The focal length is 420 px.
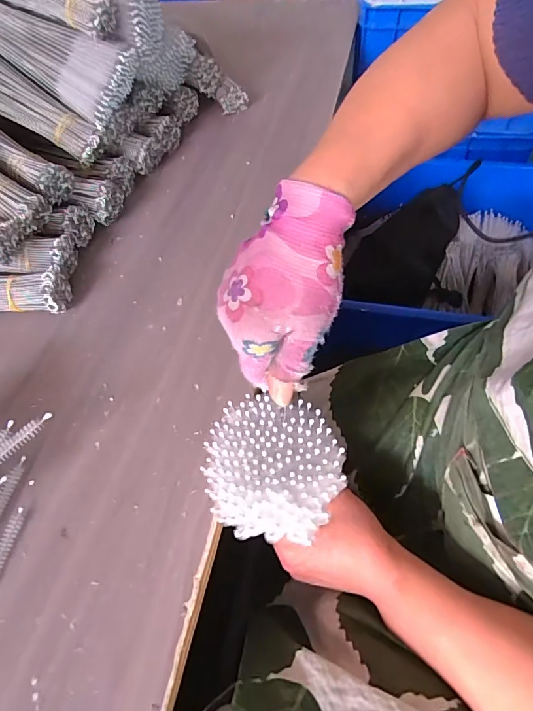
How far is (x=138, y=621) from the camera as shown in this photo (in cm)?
28.0

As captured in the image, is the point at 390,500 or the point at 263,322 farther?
the point at 390,500

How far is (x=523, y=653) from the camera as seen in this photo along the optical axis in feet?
0.861

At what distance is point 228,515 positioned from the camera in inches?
11.04

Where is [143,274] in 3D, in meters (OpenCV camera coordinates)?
(-0.132, -0.088, 0.436)

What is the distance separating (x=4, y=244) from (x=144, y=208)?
0.551 ft

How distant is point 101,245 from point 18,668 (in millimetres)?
373

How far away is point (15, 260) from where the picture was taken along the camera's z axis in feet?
1.335

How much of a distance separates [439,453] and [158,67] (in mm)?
567

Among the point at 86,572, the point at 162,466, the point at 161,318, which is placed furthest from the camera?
the point at 161,318

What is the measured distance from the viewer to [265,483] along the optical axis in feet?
0.917

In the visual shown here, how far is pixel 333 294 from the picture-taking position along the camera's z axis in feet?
0.826

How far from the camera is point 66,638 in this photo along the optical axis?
0.909ft

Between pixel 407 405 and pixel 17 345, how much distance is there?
0.384m

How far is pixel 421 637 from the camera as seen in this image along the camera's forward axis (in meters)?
0.301

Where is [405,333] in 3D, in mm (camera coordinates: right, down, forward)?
(211, -36, 640)

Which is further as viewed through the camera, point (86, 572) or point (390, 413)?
point (390, 413)

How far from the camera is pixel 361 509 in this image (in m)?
0.341

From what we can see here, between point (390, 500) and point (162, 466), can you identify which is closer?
point (162, 466)

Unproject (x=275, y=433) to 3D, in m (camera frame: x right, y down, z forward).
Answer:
(0.006, 0.052, 0.296)

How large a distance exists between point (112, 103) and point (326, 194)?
1.222 ft

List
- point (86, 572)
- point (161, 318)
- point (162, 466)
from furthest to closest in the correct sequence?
point (161, 318) > point (162, 466) > point (86, 572)

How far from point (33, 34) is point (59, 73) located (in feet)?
0.170
